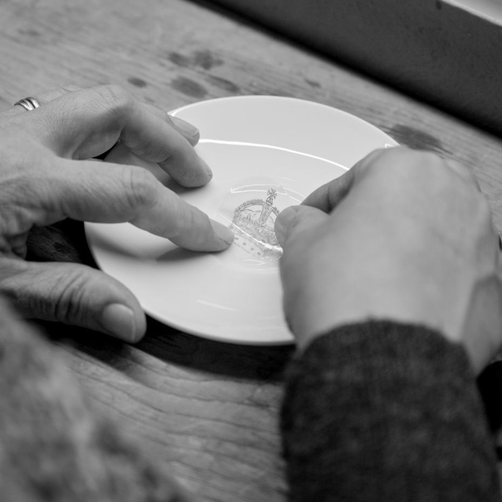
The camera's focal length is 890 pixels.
i need the depth for the white porcelain plate
A) 41.9 cm
B) 64.7 cm
C) 100.0 cm
D) 27.1 cm
A
Find the depth of the surface at column 187, row 74.
A) 48.0 cm
B) 90.9 cm
C) 326.4 cm
D) 172.3 cm
A
Is the surface at column 283, row 107 set back farther from the camera than the surface at column 330, row 424?
A) No
B) Yes
B
Please determine how far apart the surface at column 283, row 107 and the white porcelain plate at column 238, row 200 are.
A) 8.3 cm
B) 12.3 cm
C) 5.6 cm
C
Checking: how far is the surface at column 215, row 139 from my camera right now?
A) 43.2 cm
B) 12.9 cm
C) 23.6 cm
A
Distance from the surface at column 215, row 139 to the surface at column 330, row 424?
A) 10.2 cm
B) 36.2 cm
C) 19.2 cm
C
